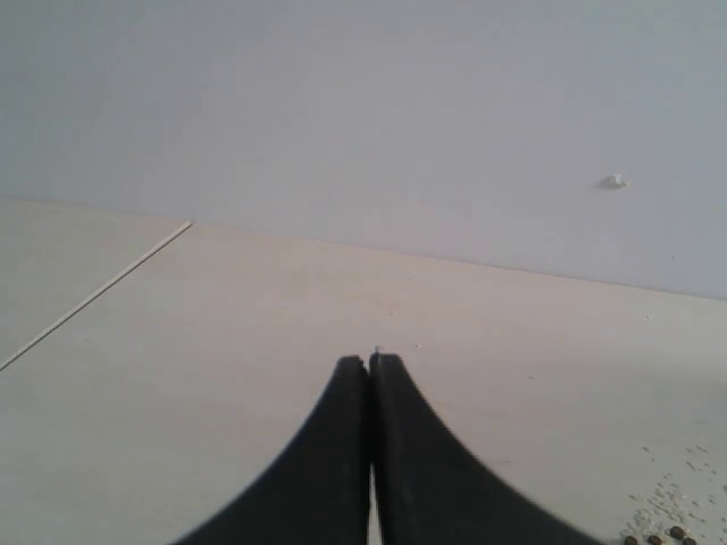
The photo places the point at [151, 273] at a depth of 25.4 inches.
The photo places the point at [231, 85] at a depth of 26.7 inches.
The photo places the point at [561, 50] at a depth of 23.0 inches.
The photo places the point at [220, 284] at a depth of 24.8 inches.
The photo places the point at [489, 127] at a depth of 25.1 inches.
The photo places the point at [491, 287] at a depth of 26.1 inches.
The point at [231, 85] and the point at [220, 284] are 9.5 inches apart.
